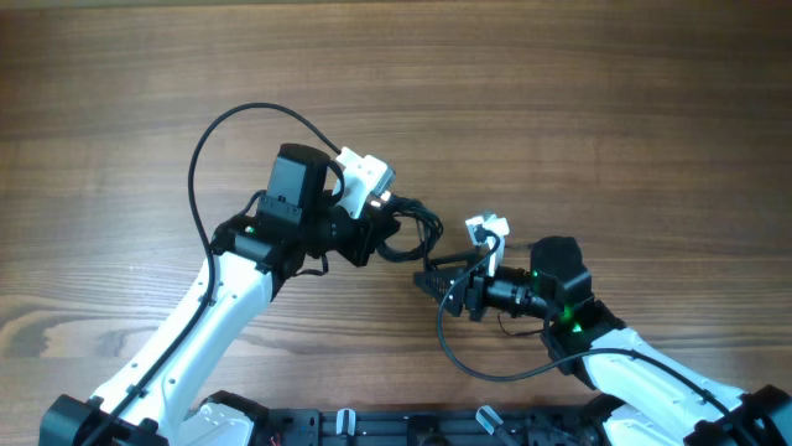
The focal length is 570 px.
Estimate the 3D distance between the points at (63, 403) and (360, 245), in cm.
35.8
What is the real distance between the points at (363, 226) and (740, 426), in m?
0.43
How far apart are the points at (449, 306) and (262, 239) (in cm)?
27.9
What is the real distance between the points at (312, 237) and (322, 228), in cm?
1.7
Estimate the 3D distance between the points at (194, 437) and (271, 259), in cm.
19.8
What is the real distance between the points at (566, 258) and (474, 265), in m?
0.13
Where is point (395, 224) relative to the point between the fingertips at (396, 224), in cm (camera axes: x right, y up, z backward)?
-0.2, 0.0, 1.3
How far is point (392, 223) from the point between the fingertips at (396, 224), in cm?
2.0
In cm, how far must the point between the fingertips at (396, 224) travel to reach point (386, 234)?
2.7
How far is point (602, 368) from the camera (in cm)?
60.4
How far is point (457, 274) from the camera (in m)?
0.71
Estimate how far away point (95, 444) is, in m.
0.47
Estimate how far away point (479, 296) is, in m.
0.70
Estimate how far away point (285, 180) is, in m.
0.60
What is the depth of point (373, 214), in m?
0.70
